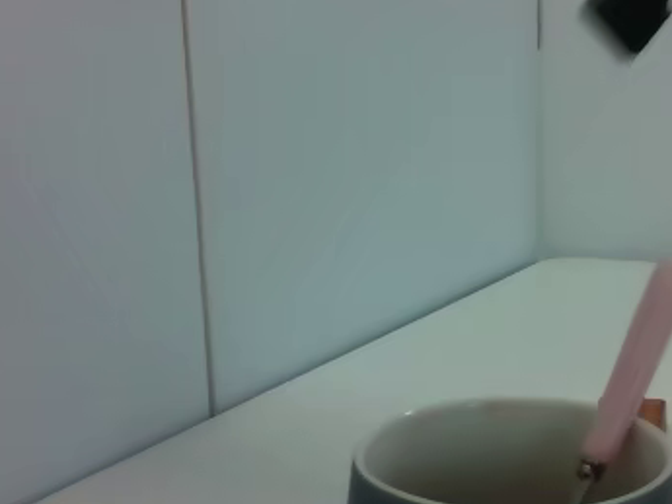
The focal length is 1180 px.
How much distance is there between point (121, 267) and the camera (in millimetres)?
548

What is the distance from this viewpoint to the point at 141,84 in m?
0.543

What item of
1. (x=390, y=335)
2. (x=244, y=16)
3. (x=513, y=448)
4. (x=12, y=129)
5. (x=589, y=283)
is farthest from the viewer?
(x=589, y=283)

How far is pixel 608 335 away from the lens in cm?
72.4

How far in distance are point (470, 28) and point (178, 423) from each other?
361 millimetres

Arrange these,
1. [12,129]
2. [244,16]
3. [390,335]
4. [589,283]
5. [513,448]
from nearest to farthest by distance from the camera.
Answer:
[513,448], [12,129], [244,16], [390,335], [589,283]

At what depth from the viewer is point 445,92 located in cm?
78.6

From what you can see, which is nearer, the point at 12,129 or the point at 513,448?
the point at 513,448

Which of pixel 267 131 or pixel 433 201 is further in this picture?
pixel 433 201

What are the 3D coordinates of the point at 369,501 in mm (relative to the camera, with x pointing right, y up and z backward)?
(8, -60, -282)

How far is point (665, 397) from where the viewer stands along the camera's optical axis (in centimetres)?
60.9

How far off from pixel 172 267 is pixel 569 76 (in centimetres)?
45.0

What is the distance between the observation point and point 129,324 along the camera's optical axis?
0.557 m

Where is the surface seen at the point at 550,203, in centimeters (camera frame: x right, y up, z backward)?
(17.2, 3.9, -94.8)

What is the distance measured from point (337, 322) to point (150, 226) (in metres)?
0.182

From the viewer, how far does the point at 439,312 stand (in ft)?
2.631

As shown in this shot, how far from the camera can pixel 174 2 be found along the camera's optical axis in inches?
21.86

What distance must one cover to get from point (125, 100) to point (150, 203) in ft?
0.167

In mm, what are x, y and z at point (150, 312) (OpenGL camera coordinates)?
(-88, -29, -568)

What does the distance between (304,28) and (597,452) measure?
383mm

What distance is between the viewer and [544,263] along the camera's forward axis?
3.071ft

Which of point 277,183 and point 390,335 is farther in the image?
point 390,335

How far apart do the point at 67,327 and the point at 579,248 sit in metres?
0.526
